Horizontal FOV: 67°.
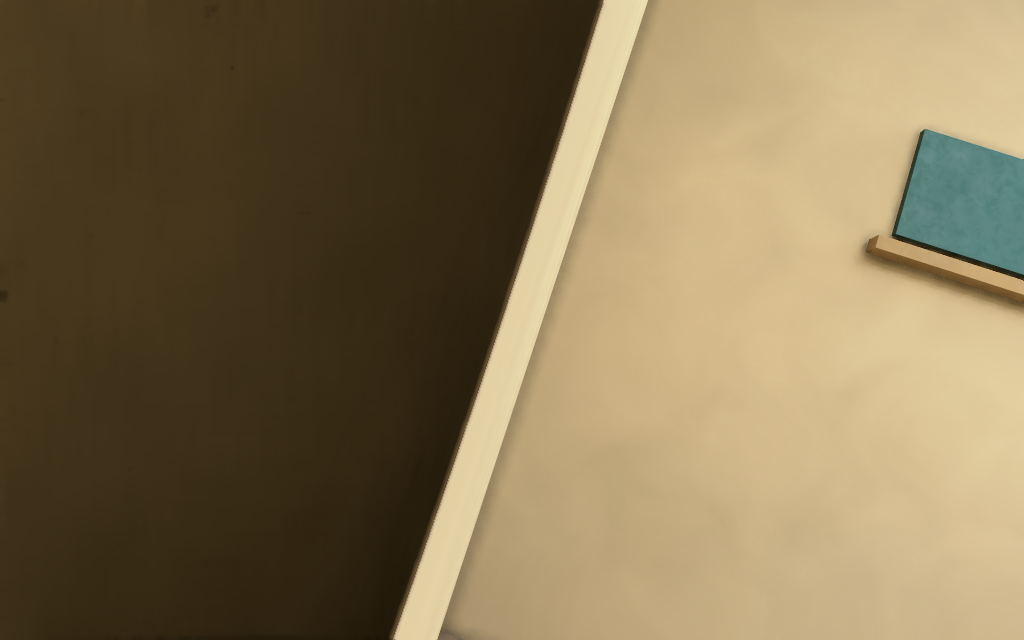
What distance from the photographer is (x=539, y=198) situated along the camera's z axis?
1.508 meters

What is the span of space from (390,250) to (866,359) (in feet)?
6.909

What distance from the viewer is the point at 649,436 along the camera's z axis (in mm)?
2162

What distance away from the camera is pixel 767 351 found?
86.19 inches

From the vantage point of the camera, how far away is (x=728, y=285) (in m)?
2.212

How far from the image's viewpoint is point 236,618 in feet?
1.037

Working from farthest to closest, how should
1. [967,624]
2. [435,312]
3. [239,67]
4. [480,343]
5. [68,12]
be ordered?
[967,624]
[480,343]
[435,312]
[239,67]
[68,12]

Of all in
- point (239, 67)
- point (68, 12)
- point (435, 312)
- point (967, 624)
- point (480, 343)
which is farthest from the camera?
point (967, 624)

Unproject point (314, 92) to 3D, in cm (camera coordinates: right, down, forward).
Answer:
(-5.6, -6.4, 21.7)

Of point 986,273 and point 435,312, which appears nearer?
point 435,312

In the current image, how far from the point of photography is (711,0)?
231.2cm

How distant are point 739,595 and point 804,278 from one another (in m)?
0.906

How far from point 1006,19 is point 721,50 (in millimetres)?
860

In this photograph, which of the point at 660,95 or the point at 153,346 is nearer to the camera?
the point at 153,346

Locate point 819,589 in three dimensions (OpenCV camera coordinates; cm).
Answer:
(84.3, 73.9, 211.3)

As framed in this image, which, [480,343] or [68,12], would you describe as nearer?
[68,12]

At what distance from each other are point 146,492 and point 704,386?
208.9 cm

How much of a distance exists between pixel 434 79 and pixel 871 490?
215.1cm

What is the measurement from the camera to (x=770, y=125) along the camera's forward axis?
7.436 feet

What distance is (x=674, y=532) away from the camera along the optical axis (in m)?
2.131

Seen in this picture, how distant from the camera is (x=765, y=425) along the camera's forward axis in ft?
7.103

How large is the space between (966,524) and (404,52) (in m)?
2.350

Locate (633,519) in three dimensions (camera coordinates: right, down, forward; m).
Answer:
(0.337, 0.553, 2.136)
